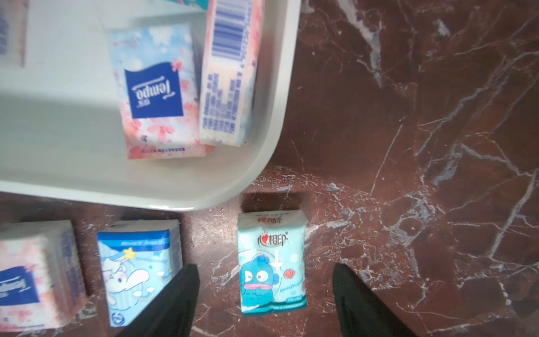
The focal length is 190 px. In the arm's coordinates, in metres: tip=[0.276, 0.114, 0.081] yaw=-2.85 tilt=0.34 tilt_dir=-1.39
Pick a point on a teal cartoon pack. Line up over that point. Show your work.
Teal cartoon pack: pixel (271, 262)
Where the gripper would land: (263, 233)
Gap right in the image ≈ 0.005 m
Gap up in the image ≈ -0.021 m
Image right, in the arm's axes = (cos(yaw), sin(yaw)) = (cos(-2.85), sin(-2.85)) = (-0.958, -0.287)
Image up, in the arm's axes = (-sin(yaw), cos(yaw)) = (0.287, -0.958)
Move = gap right * image right + gap up * image up = 0.005 * (-0.958, -0.287) + (-0.021) * (0.287, -0.958) = (-0.011, 0.019) m
Target = tip + move = (0.276, 0.114) + (-0.011, 0.019) = (0.265, 0.133) m
Distance to move = sqrt((-0.011)^2 + 0.019^2) = 0.022 m
Lined up already (within 0.02 m)? 0.022 >= 0.02, so no
